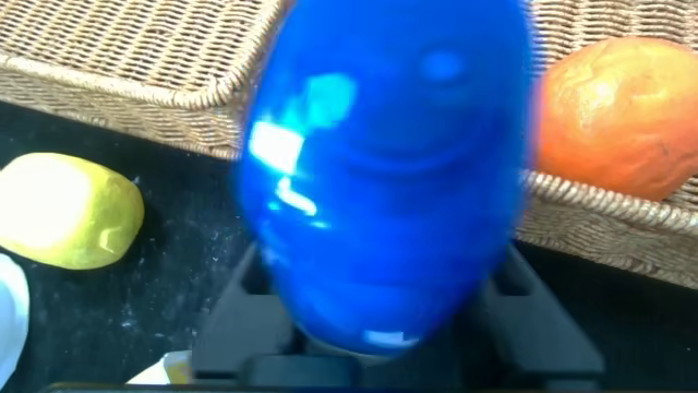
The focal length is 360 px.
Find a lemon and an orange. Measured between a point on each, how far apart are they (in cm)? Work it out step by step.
Lemon: at (67, 210), depth ~ 17.6 cm
Orange: at (616, 115), depth ~ 12.7 cm
Offset in the image plane ~ 24.1 cm
Depth offset = 17.6 - 12.7 = 4.9 cm
Total distance = sqrt(offset in the image plane**2 + depth offset**2) = sqrt(24.1**2 + 4.9**2) = 24.6 cm
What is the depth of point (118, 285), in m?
0.212
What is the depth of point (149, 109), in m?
0.195
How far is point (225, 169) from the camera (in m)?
0.229
